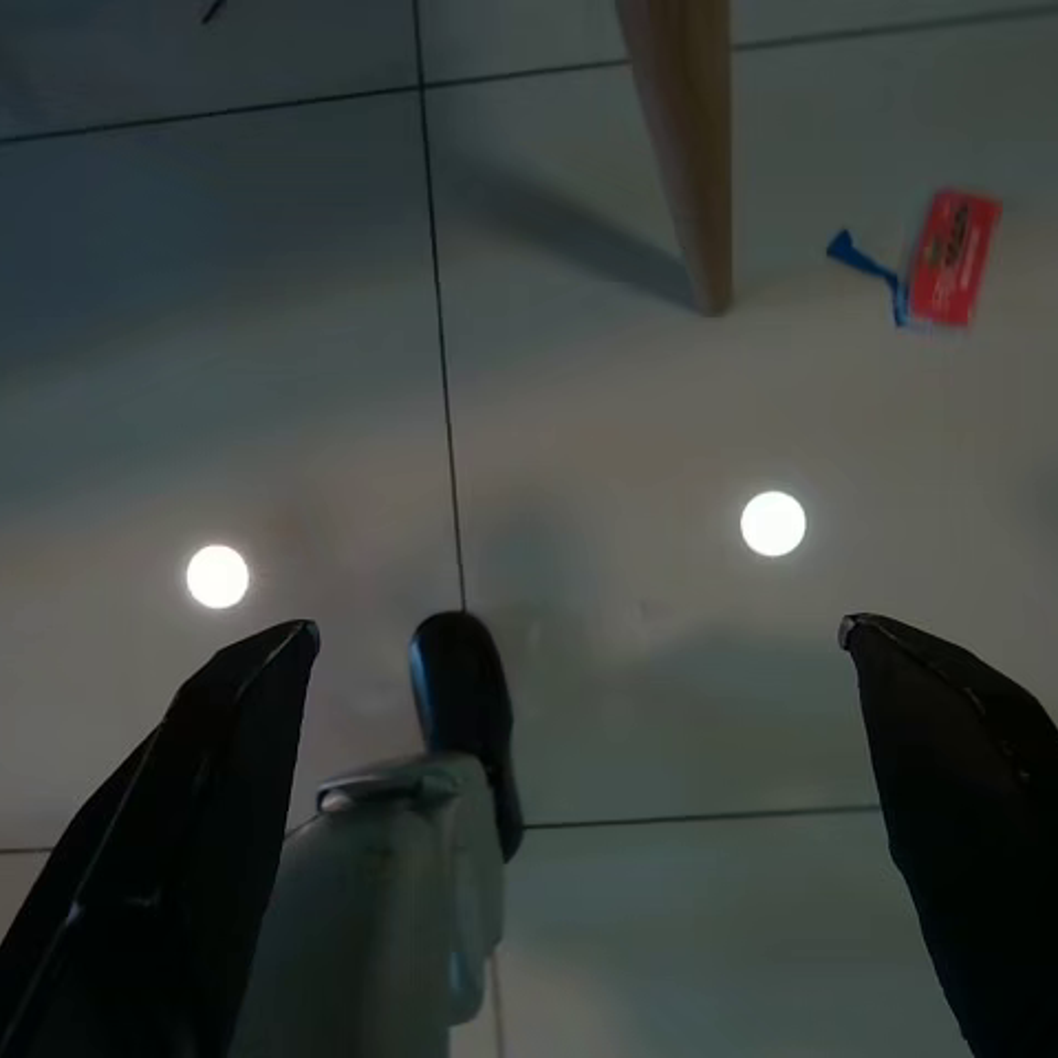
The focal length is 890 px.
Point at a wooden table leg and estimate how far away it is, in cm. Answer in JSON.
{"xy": [677, 38], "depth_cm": 35.0}
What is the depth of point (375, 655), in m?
0.697
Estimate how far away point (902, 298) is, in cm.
65.3
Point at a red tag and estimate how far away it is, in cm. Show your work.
Position in the image: (953, 252)
Edges: (933, 323), (968, 194)
Size in the image = √((968 - 933)² + (323 - 194)²) = 134 px
True size ≈ 9.9 cm
Distance = focal length × true size / size in the image = 890 × 9.9 / 134 = 65.8 cm
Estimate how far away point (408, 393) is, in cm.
69.6
